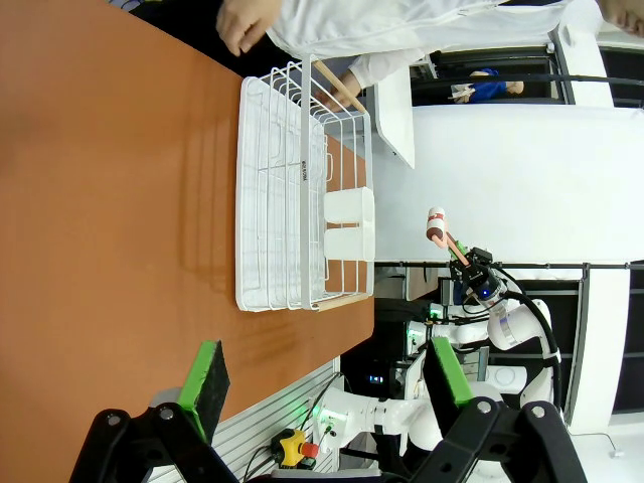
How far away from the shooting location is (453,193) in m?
2.02

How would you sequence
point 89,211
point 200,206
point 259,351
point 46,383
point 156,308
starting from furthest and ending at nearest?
point 259,351, point 200,206, point 156,308, point 89,211, point 46,383

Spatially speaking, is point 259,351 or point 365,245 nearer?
point 259,351

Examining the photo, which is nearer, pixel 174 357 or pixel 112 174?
pixel 112 174

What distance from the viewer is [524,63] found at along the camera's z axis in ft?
9.10

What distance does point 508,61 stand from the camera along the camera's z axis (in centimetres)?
281.4

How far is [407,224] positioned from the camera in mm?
2115

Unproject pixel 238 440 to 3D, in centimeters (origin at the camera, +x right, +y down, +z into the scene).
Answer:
(-16.5, 38.5, 64.4)

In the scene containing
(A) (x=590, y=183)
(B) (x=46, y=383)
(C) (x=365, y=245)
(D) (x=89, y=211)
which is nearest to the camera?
(B) (x=46, y=383)

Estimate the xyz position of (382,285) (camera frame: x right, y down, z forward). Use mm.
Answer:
(381, 239, 2247)

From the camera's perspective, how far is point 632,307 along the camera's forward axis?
234.4 cm

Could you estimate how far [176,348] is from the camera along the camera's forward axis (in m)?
0.45

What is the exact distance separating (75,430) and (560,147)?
2338mm

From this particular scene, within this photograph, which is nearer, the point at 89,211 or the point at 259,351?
the point at 89,211

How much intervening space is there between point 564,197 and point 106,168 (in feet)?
7.12

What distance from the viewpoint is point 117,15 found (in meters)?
0.34

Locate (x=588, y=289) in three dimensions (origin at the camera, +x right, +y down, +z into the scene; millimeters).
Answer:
(2217, 353, 2456)

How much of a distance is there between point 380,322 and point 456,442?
179.6 cm

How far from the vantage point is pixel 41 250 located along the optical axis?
0.937 feet

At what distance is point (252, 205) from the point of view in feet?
1.97

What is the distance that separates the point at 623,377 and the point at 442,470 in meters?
3.79

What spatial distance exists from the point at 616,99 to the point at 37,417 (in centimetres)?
403.7

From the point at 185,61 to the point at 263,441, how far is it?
2.423 feet
